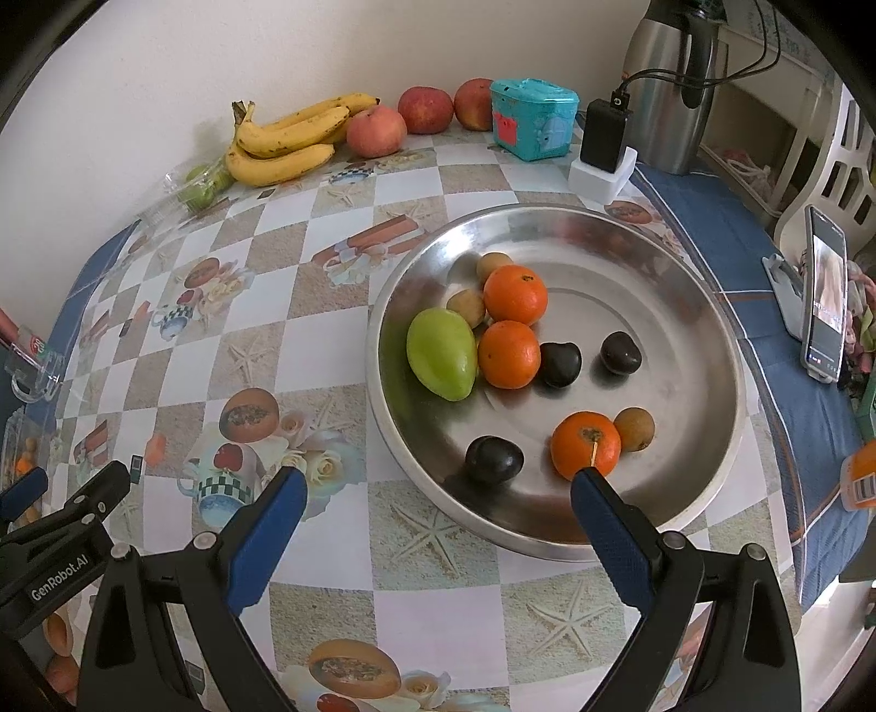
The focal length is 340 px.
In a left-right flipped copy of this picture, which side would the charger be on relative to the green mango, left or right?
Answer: Left
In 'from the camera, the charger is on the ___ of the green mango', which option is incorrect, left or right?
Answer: Left
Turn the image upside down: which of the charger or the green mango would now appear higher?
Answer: The green mango
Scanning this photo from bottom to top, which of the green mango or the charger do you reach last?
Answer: The charger
